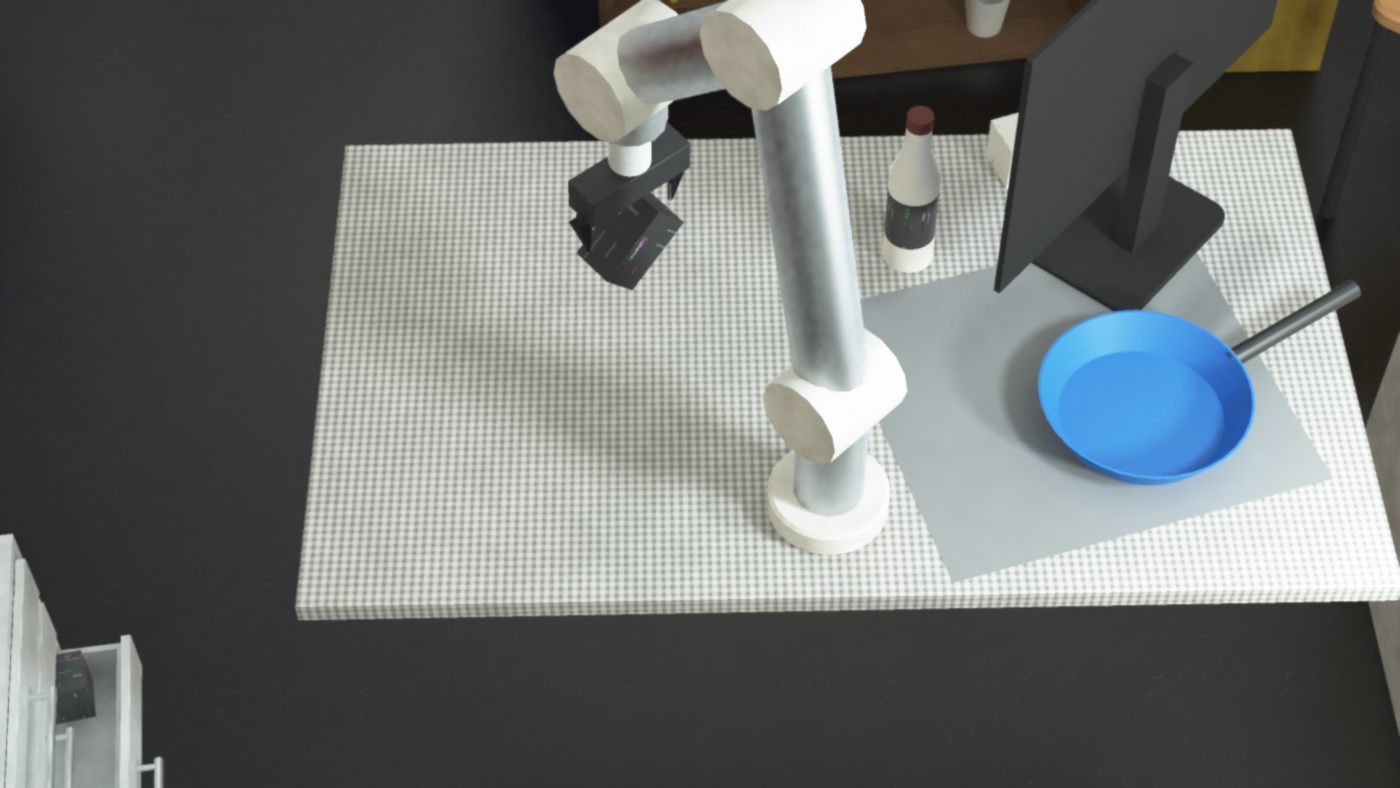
camera range to pixel <433, 350>: 8.8ft
viewer distance to the pan @ <1159, 390>: 8.6ft
lens-to-monitor @ <1108, 125> distance: 8.3ft
the bottle @ <912, 197> z-depth: 8.7ft
the box @ <631, 241> depth estimate: 8.1ft
far object pixel <1193, 446> vs pixel <335, 26>: pixel <335, 26>
